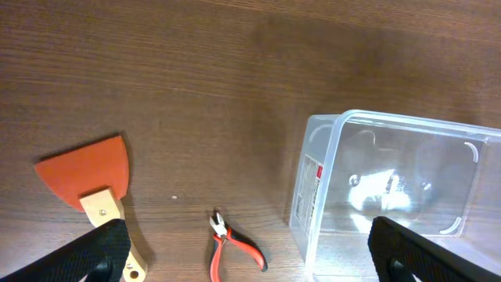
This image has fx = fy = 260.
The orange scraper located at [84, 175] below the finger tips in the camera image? no
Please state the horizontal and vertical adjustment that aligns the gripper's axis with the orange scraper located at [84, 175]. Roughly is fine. 0.19 m left, 0.09 m down
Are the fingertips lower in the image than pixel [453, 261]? no
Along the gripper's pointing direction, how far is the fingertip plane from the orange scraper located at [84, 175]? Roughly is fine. 0.17 m
